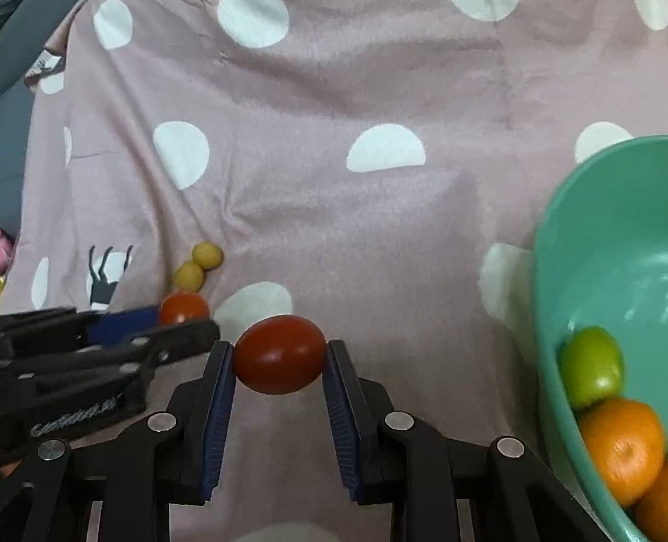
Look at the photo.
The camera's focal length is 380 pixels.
<question>depth of the surface at (3,149)
Round it. Use a full sentence.</question>
<answer>The range from the camera to the surface at (3,149) is 19 inches.</answer>
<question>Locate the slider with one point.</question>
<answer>I don't see the slider anywhere in the frame.</answer>
